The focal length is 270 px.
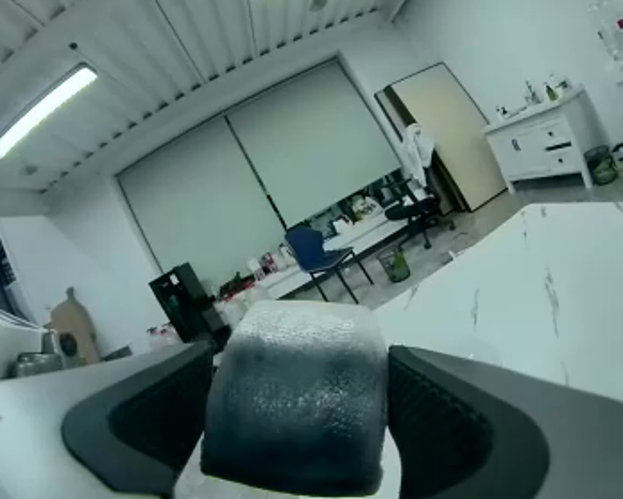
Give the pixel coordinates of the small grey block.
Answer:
(294, 399)

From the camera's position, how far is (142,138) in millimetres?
3011

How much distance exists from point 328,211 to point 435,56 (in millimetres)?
2552

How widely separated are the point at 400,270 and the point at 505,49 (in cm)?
250.3

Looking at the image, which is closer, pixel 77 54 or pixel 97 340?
pixel 77 54

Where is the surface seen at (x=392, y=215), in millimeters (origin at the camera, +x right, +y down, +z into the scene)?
(889, -362, 2870)

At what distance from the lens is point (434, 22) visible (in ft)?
8.200

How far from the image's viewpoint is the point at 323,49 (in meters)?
2.996

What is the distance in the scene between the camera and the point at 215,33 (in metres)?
2.080

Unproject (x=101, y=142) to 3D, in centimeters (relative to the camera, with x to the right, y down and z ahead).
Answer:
(-269.7, -131.9, 275.1)

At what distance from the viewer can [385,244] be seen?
11.072ft

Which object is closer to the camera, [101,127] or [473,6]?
[473,6]

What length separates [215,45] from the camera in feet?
7.456

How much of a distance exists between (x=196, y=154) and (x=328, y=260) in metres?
2.265

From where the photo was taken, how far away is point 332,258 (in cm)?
249.8

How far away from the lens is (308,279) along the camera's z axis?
3353 millimetres

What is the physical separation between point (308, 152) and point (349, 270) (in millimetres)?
1590

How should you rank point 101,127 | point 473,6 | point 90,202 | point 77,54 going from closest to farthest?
point 77,54 → point 473,6 → point 101,127 → point 90,202
